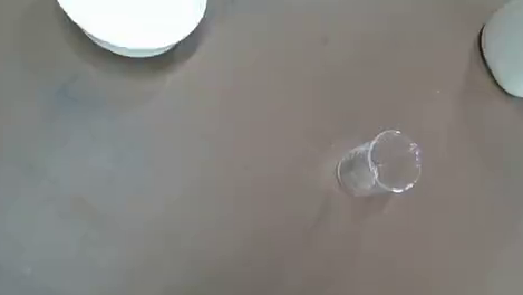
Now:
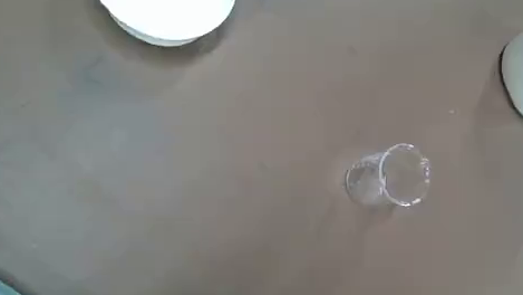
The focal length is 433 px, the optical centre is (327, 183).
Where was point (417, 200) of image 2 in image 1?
[410, 186]
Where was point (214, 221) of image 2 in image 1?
[208, 227]
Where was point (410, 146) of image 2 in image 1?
[397, 133]
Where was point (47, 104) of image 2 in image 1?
[28, 127]
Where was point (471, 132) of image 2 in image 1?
[457, 113]
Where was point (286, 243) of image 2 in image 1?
[282, 242]
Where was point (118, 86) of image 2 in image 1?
[98, 102]
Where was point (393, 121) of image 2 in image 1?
[378, 110]
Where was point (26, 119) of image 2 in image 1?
[8, 143]
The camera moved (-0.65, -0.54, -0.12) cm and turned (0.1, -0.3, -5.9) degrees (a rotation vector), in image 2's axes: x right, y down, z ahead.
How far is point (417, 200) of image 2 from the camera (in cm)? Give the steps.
In image 1: (410, 186)
Lens distortion: small
With the camera's turn undone = (410, 186) rotated by (-0.1, 0.3, 5.9) degrees = (412, 195)
Parallax in x = 412 - 417 = -5 px, too small to triangulate
Depth by eye ≈ 49.5 cm
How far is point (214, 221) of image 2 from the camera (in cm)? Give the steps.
In image 1: (208, 227)
Lens distortion: small
With the camera's turn undone = (208, 227) rotated by (-0.1, 0.3, 5.9) degrees = (206, 215)
Parallax in x = 206 - 214 = -8 px, too small to triangulate
Depth by eye ≈ 39.4 cm
